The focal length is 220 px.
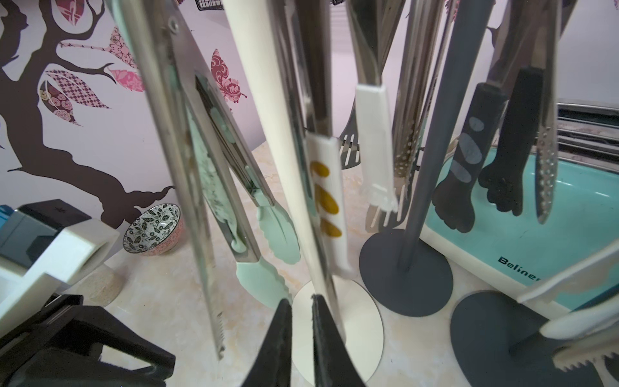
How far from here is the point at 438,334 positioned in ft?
0.962

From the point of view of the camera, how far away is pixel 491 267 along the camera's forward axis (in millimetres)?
300

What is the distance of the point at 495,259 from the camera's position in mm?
291

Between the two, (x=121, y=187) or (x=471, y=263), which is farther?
(x=121, y=187)

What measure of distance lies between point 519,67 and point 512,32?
2.2 centimetres

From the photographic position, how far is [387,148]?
0.106 meters

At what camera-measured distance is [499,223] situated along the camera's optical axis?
0.265m

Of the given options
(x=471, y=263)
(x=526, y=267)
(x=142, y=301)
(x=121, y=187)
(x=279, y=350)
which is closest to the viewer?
(x=279, y=350)

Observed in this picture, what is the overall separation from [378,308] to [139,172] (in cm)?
59.0

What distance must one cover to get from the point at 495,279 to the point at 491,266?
1.9 cm

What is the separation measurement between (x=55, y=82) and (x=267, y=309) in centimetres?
53.1

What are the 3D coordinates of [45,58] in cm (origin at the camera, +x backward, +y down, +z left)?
(-37.3, -20.5, 44.1)

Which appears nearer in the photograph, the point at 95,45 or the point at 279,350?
the point at 279,350

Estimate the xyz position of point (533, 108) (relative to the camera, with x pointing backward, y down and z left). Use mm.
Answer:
(-139, -46, -150)

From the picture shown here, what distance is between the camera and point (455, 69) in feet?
0.520

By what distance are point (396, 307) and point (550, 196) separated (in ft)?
0.832

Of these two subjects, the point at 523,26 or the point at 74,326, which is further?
the point at 74,326

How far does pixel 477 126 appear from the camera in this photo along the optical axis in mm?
150

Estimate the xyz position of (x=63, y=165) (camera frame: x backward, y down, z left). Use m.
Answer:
(-0.434, -0.037, 0.477)

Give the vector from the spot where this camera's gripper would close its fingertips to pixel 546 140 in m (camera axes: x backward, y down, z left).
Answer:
(-0.028, -0.075, -0.139)

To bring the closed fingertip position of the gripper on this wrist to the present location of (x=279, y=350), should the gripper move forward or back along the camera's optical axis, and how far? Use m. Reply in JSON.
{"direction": "back", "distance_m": 0.029}

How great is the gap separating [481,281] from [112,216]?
0.758m

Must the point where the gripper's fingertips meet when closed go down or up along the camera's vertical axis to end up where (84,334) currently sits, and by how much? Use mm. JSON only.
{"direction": "down", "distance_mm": 55}

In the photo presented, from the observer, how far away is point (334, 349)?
66 mm

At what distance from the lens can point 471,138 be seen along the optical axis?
0.157m

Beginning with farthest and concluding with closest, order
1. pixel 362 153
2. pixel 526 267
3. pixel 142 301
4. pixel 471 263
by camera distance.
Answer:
pixel 142 301, pixel 471 263, pixel 526 267, pixel 362 153

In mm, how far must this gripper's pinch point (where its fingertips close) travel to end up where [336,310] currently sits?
117
